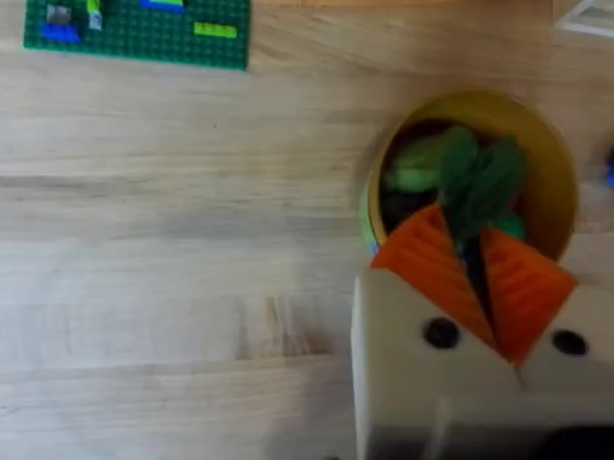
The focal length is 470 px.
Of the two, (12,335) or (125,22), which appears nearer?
(12,335)

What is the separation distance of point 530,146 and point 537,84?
14.7cm

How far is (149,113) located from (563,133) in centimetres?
37.0

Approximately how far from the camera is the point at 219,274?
0.369 meters

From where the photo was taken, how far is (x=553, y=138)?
0.309 meters

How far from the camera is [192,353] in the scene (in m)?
0.355

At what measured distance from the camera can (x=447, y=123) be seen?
34.7 centimetres

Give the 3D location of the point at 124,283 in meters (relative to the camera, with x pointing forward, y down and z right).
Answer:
(0.358, 0.040, -0.136)

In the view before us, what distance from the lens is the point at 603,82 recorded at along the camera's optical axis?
440 millimetres

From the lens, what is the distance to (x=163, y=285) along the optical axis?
0.362m

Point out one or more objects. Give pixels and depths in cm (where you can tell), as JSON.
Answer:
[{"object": "short round tan-yellow bucket", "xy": [544, 152], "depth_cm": 31.7}, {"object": "green brick plate", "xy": [137, 30], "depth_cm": 38.8}, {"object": "small dark-green toy vegetable", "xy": [480, 179]}]

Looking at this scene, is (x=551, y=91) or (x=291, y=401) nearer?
(x=291, y=401)

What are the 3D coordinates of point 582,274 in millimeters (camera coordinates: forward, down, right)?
(403, 40, 248)

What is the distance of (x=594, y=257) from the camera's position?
40.6cm

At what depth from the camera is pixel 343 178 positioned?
394 mm

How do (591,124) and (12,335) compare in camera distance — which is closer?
(12,335)

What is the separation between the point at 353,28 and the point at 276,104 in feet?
0.336

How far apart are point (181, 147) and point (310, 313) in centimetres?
16.9
